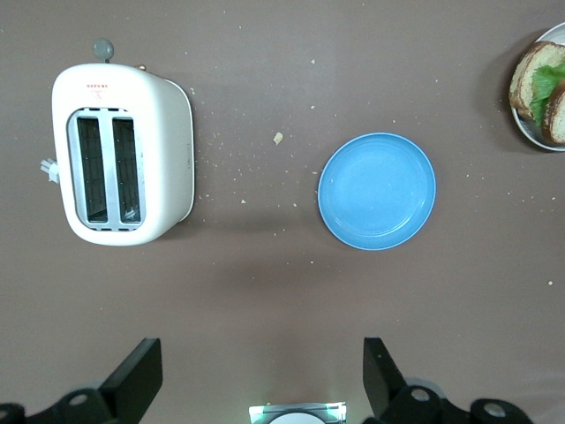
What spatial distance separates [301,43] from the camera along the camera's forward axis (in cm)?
53.4

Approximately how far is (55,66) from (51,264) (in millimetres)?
335

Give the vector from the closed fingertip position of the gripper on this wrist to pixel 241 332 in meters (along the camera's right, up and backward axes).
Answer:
(-0.073, -0.159, -0.483)

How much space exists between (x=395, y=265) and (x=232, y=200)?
316 millimetres

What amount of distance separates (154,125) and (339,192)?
1.023ft

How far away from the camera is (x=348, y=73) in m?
0.546

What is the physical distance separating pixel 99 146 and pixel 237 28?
0.898 ft

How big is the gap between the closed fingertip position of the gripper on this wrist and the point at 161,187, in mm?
313

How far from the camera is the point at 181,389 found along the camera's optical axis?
673 mm

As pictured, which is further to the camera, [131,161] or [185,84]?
[185,84]

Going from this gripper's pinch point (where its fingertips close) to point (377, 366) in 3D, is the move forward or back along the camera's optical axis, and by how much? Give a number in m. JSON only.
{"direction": "back", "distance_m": 0.040}

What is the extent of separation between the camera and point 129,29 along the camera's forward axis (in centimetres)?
52.4

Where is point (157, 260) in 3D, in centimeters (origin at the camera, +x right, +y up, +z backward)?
(-22.9, -7.9, -61.1)

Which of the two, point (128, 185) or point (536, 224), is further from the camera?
point (536, 224)

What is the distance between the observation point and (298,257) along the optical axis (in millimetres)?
615

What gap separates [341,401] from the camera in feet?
2.254

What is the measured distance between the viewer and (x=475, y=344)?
664 mm

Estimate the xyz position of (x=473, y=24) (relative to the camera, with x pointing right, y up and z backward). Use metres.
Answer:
(0.296, 0.301, -0.533)

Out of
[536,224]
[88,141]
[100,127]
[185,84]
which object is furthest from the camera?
[536,224]

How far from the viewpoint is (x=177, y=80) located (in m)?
0.542

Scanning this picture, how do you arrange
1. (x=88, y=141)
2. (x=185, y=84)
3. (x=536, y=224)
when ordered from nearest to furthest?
(x=88, y=141) → (x=185, y=84) → (x=536, y=224)

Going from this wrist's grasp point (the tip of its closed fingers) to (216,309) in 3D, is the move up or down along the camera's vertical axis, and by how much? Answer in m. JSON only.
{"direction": "down", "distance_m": 0.112}

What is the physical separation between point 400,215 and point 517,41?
330mm

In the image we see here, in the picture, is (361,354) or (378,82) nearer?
(378,82)

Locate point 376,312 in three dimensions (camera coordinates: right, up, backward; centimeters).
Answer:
(17.2, -18.2, -64.3)

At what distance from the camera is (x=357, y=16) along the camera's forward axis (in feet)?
1.728

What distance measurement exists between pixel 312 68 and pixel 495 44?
0.294 metres
